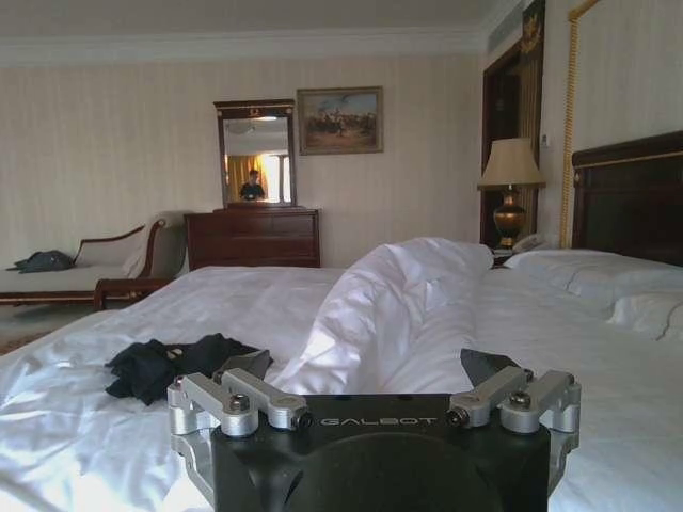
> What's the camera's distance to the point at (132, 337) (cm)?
Around 110.5 centimetres.
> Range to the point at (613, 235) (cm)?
Around 199.8 centimetres.
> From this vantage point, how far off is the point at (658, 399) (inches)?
Around 31.4 inches.
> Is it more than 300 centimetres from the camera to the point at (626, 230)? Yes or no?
No.
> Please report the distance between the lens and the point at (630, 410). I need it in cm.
Around 76.8 centimetres.
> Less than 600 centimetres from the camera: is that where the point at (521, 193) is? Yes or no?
Yes.
